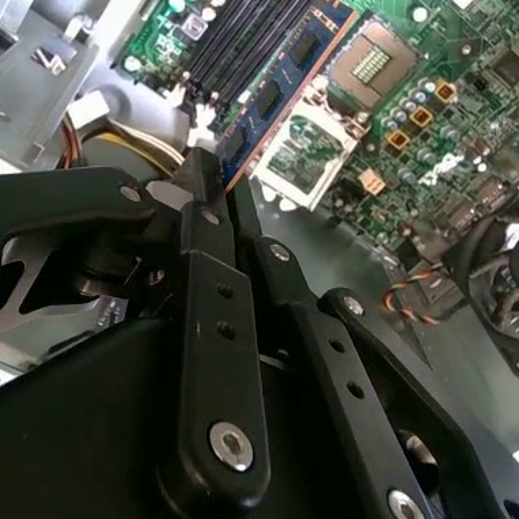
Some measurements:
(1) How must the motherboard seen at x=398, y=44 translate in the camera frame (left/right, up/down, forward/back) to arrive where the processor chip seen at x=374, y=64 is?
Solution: 0.4 in to the left, 0.4 in down and 0.3 in forward
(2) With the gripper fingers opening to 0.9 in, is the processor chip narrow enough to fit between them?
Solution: nope
